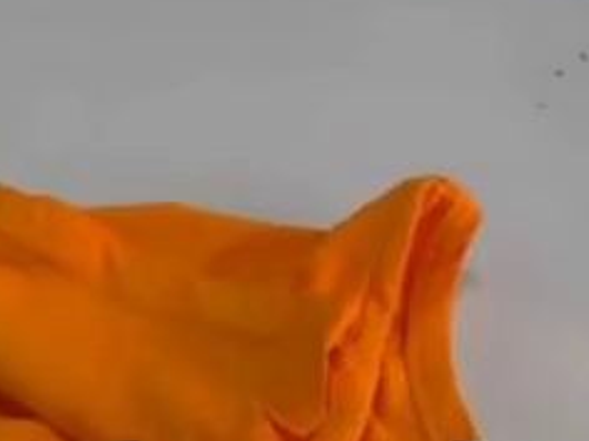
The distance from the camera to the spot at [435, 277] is 314 mm.
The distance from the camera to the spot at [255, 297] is 294 mm.
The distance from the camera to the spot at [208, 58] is 462 mm.
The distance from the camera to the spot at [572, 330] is 332 mm.
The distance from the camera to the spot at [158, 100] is 424 mm.
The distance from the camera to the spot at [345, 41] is 495 mm.
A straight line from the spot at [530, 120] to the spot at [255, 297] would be 225 mm long.
